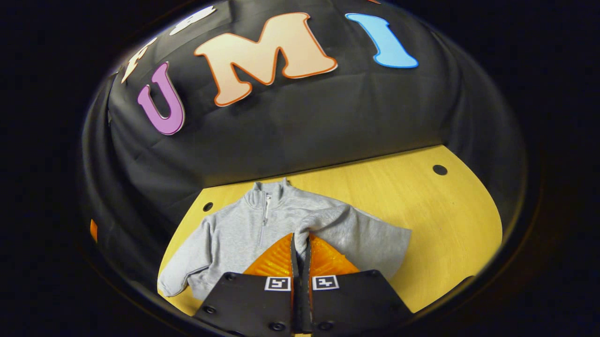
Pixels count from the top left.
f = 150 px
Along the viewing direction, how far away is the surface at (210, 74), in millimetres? About 296 millimetres
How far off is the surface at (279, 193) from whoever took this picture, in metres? About 0.444 metres
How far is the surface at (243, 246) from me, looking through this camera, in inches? About 12.6 inches
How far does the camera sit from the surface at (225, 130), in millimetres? About 427 millimetres
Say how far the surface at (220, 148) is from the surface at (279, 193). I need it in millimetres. About 274 millimetres
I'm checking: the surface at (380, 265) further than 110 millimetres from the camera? Yes
